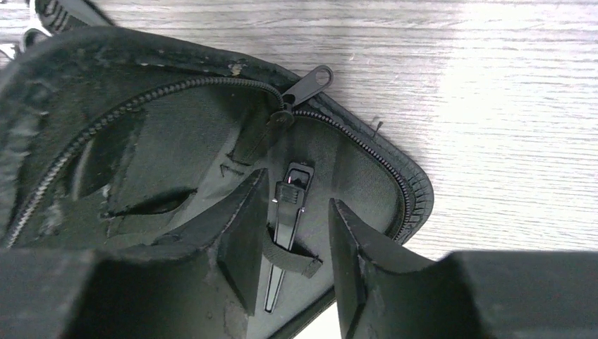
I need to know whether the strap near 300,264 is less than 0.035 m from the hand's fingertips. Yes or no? no
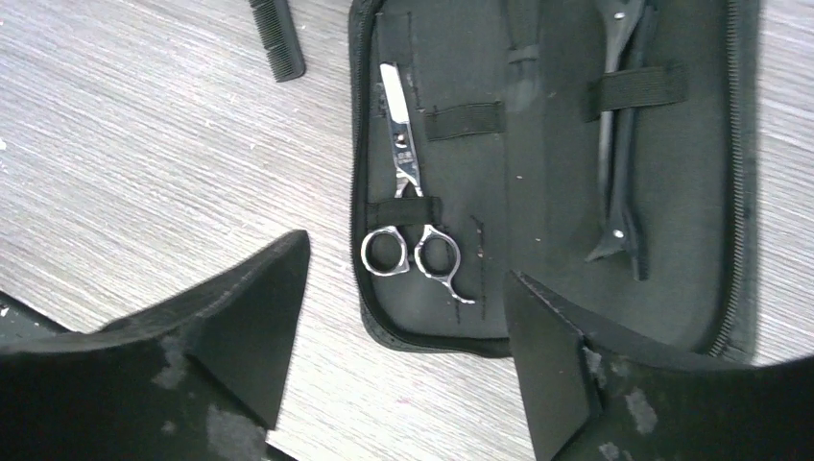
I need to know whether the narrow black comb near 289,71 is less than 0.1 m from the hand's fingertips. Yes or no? no
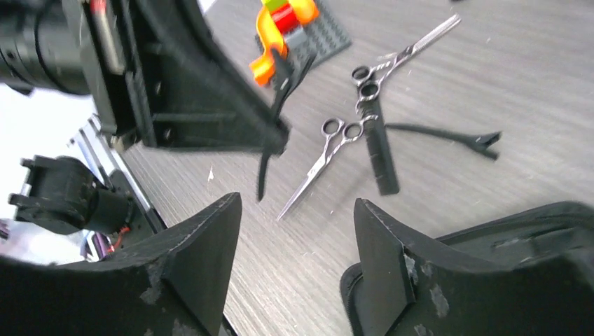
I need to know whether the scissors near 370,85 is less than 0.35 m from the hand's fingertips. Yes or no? yes
